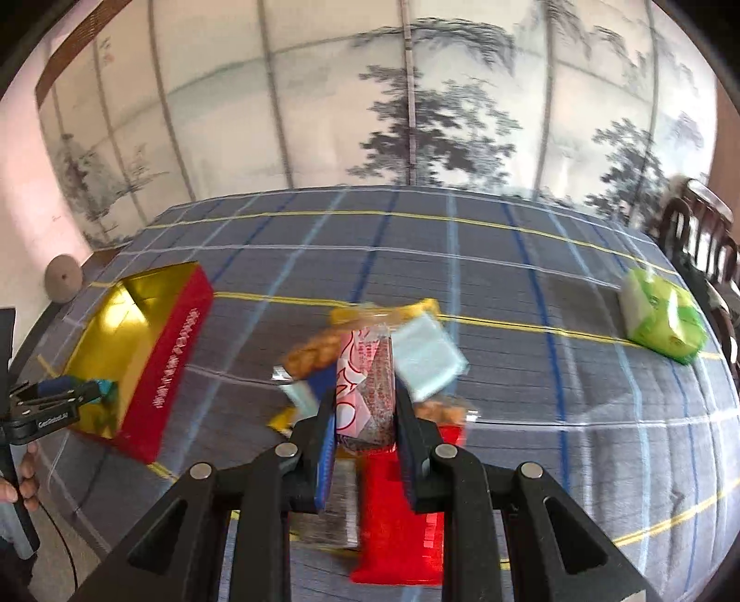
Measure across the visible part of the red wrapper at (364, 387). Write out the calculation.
Physical size ≈ 2.2 cm
Endpoints: (336, 387), (394, 387)
Size in pixels = 394 - 336 = 58 px
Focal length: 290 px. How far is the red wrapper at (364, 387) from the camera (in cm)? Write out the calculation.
Depth = focal length · physical size / size in pixels = 290 · 2.2 / 58 = 11.0 cm
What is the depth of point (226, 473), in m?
0.066
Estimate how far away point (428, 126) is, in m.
0.754
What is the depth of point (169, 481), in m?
0.167
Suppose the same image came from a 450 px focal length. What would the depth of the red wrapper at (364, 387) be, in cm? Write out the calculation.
Depth = focal length · physical size / size in pixels = 450 · 2.2 / 58 = 17.1 cm
